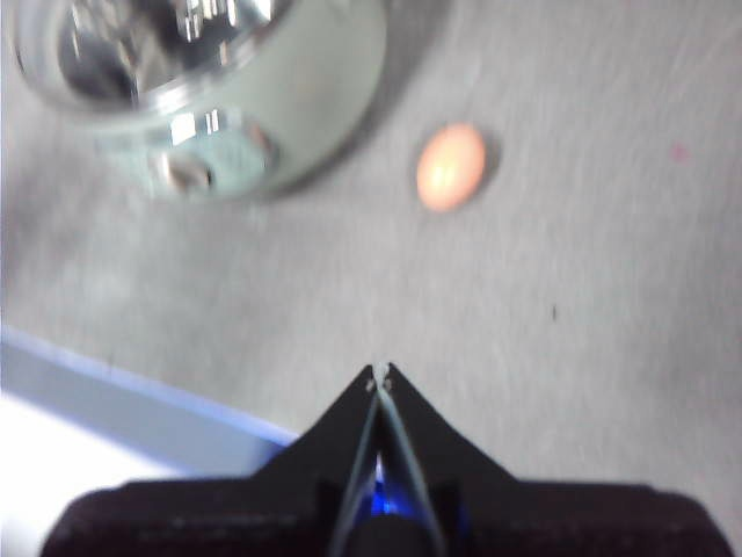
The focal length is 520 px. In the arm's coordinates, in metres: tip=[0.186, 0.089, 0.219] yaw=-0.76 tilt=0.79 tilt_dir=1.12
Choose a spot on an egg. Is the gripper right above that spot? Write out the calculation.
Egg: at (452, 163)
Where the gripper would land: (476, 442)
Error right in the image ~ -0.001 m
Error up in the image ~ 0.177 m
Image right, in the arm's axes = (cos(yaw), sin(yaw)) = (cos(-0.76), sin(-0.76)) = (0.725, -0.689)
Image up, in the arm's axes = (-sin(yaw), cos(yaw)) = (0.689, 0.725)
Move = error right * image right + error up * image up = -0.001 * (0.725, -0.689) + 0.177 * (0.689, 0.725) = (0.121, 0.129) m
Goal = tip + move = (0.186, 0.089) + (0.121, 0.129) = (0.307, 0.218) m
Length of the move = sqrt(0.121**2 + 0.129**2) = 0.177 m
Lined up (within 0.02 m)? 0.177 >= 0.02, so no
